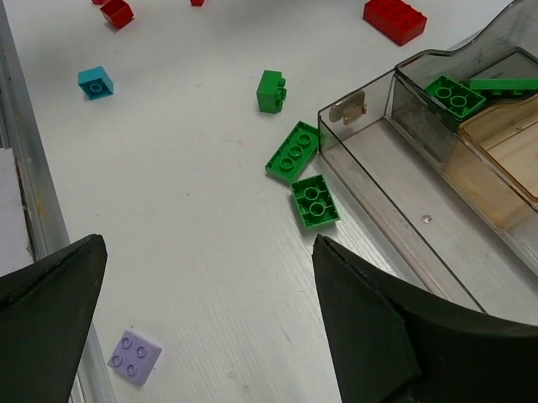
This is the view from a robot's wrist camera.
On screen, must the small green lego at <270, 93> move down or up to reach the red lego at <395, 18>?
(A) up
(B) down
(A) up
Which side of the small green lego at <270, 93> is the red lego at <395, 18> on in the image, left or right?
(A) left
(B) right
(B) right
Will moving the gripper forward by 18 centimetres undershoot the small green lego at <270, 93> at the fingertips?
(A) Yes
(B) No
(A) Yes
